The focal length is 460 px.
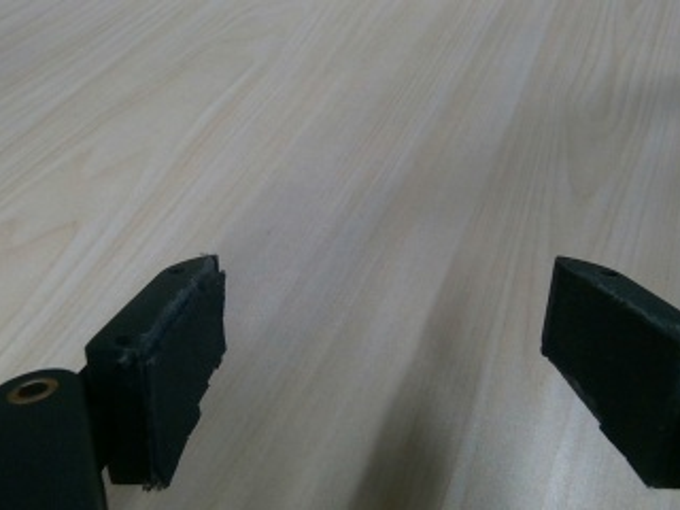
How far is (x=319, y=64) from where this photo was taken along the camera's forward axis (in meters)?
0.225

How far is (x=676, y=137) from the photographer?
201 mm

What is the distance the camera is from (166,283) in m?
0.084

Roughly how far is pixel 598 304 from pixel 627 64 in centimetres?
20.5

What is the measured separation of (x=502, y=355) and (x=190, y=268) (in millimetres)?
102

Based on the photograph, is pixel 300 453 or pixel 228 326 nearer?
pixel 300 453

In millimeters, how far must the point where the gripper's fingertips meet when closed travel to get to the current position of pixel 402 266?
51

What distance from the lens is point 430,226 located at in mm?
172

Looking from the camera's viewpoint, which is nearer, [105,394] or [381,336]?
[105,394]

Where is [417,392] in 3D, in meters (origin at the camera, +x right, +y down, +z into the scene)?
(0.023, 0.041, 0.139)

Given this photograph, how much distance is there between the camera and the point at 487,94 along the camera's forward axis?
0.214 metres

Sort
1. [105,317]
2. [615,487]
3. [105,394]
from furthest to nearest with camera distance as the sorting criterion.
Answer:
1. [105,317]
2. [615,487]
3. [105,394]

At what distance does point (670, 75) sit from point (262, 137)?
202mm

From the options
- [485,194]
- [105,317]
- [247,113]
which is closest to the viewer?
[105,317]

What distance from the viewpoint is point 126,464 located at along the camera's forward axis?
70 millimetres

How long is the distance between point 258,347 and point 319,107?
0.378ft

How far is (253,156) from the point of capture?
7.51 inches

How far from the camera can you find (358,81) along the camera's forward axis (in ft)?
0.716

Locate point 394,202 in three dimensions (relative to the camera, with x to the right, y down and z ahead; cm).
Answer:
(2.1, -2.0, 17.8)

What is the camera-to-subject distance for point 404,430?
0.132 metres

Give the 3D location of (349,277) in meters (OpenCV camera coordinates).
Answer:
(0.003, 0.008, 0.160)

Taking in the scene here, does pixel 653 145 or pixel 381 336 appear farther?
pixel 653 145

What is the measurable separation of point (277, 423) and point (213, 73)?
167mm

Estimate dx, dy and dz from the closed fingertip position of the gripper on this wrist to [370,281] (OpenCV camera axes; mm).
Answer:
(0, 2, 46)

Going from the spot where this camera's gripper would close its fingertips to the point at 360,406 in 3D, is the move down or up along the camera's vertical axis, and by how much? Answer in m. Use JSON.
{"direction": "down", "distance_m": 0.037}

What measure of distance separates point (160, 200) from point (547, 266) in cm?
14.5

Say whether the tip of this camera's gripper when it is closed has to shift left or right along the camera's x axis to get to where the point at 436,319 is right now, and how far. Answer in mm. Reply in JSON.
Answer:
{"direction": "right", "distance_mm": 21}
